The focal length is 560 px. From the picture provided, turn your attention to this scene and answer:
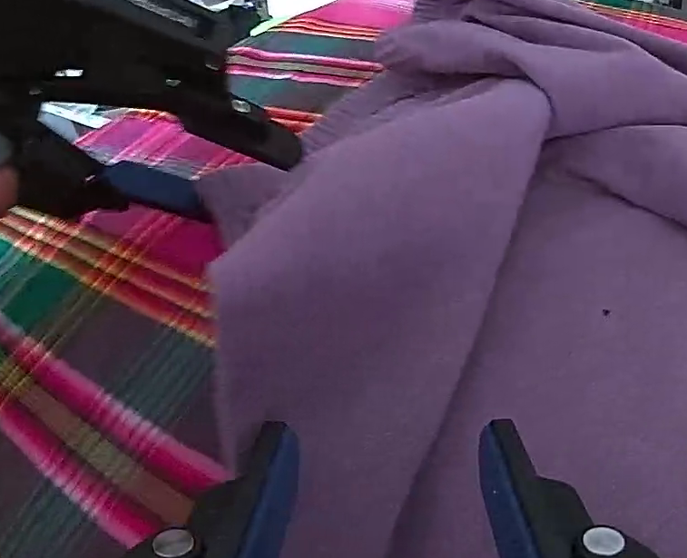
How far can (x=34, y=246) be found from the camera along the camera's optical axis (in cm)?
27.8

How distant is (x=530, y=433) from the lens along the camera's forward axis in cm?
14.9

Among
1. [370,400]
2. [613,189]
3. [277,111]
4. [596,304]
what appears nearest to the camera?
[370,400]

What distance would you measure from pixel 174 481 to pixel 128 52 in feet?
0.44

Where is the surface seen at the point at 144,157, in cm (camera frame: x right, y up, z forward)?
(-12.4, 7.5, 32.6)

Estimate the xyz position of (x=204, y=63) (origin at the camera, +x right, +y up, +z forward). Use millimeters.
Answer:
(-44, 66, 160)

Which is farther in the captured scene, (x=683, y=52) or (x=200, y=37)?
(x=683, y=52)

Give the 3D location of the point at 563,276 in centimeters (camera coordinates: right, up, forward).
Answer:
(7.8, 0.1, 18.9)

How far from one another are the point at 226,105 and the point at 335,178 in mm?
51

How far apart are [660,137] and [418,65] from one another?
4.91 inches

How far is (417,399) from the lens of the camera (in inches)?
5.87

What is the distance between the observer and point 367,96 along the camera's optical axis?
0.960 feet

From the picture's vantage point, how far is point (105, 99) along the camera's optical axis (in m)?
0.17

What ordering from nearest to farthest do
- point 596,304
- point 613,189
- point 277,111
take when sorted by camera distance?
1. point 596,304
2. point 613,189
3. point 277,111

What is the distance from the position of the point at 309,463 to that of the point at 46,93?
14.1 centimetres

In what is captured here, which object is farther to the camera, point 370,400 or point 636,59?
point 636,59

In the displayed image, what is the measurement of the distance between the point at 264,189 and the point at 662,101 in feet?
0.61

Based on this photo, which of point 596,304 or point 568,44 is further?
point 568,44

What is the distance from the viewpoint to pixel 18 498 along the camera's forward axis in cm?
16.6

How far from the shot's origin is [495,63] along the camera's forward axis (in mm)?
231

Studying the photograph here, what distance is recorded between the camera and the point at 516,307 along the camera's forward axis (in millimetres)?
183

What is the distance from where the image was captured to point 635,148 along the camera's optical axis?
0.21 metres

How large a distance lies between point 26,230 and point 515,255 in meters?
0.27
